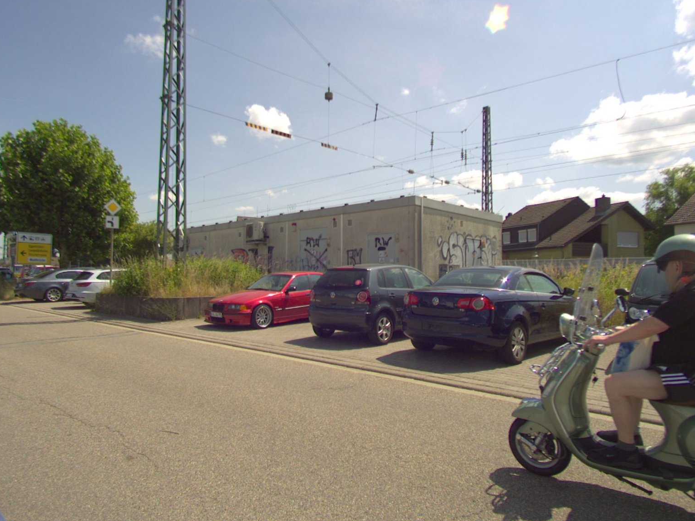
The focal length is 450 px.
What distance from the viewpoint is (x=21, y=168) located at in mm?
21115

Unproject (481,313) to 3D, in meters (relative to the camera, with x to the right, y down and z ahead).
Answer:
(1.87, 0.71, 6.43)

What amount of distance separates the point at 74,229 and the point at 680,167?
57194 millimetres

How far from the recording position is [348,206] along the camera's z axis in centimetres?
1579

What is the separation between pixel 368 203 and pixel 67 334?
373 inches

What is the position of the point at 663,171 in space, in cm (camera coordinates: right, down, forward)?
(3424, -941, 5129)

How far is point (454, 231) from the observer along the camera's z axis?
15872mm

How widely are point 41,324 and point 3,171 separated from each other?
1480cm

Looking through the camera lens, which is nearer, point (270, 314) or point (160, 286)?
point (270, 314)

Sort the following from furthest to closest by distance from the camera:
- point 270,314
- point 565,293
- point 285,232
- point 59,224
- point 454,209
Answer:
point 59,224 → point 285,232 → point 454,209 → point 270,314 → point 565,293

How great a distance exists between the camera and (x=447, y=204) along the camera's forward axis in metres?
15.5

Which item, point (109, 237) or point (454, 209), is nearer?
point (454, 209)

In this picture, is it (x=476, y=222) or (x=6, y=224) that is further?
(x=6, y=224)

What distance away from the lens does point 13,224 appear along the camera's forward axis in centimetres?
2101

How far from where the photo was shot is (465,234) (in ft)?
54.0

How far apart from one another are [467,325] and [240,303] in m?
5.71

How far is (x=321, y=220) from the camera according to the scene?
55.1ft

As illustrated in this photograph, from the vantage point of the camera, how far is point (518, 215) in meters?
44.6

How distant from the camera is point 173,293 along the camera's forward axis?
39.7 feet

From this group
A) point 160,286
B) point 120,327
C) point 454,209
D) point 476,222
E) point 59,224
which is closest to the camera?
point 120,327

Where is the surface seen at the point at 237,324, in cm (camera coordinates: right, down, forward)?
(-250, 141, 1019)

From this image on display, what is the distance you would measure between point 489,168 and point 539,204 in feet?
52.6

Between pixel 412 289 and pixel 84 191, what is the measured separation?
21.0m
